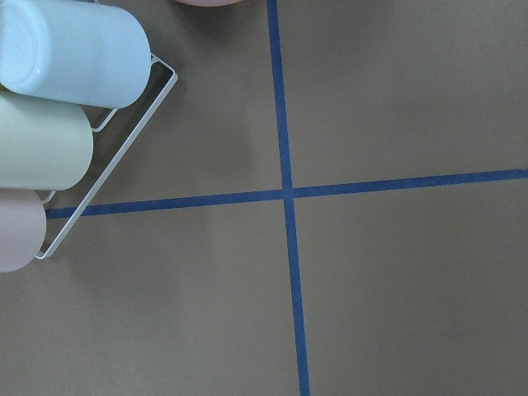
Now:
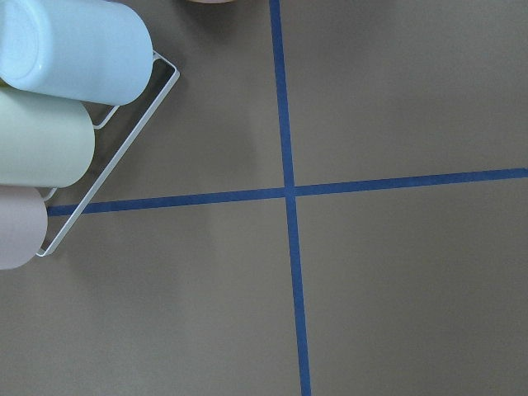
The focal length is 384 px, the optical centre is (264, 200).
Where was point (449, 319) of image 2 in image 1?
[447, 320]
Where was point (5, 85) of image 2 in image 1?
[4, 89]
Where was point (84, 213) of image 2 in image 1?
[83, 215]
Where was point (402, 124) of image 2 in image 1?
[399, 126]
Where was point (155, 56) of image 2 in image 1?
[153, 59]
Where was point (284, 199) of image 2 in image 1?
[282, 201]
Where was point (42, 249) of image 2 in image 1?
[41, 252]
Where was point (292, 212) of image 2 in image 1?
[290, 214]
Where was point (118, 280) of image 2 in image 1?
[117, 282]
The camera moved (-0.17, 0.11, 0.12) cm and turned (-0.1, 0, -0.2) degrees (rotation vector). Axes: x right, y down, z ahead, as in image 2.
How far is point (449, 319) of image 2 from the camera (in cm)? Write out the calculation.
Same point in image 1: (447, 320)
Lens distortion: small
Without the rotation = (447, 320) rotated by (0.1, 0, 0.2) degrees = (446, 320)
Shift in x = 446 − 449 = -3 px, too small to triangulate
Depth ≈ 38.1 cm
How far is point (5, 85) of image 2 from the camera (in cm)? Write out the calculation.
Same point in image 1: (4, 89)
Lens distortion: small
Without the rotation = (4, 89) rotated by (0.1, 0, 0.2) degrees = (4, 87)
Shift in y = 87 − 85 = 2 px, too small to triangulate
Depth ≈ 24.5 cm
